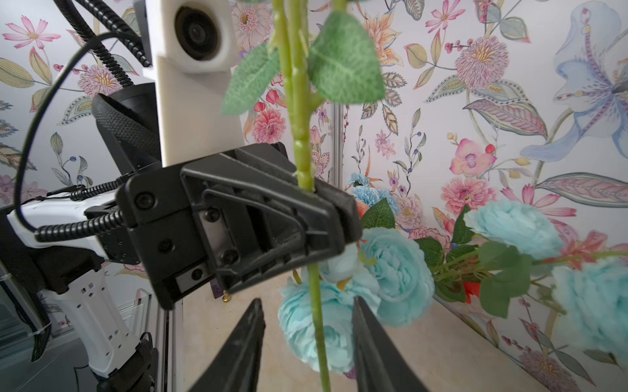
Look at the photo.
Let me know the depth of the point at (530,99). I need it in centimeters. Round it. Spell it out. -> forty-one centimetres
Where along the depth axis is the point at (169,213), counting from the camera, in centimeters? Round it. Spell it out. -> ten centimetres
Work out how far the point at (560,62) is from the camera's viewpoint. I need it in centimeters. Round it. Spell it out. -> thirty-seven centimetres
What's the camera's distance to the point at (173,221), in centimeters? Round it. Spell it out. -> ten centimetres
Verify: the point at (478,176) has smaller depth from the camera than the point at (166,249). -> no
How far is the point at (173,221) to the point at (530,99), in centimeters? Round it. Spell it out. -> sixty centimetres
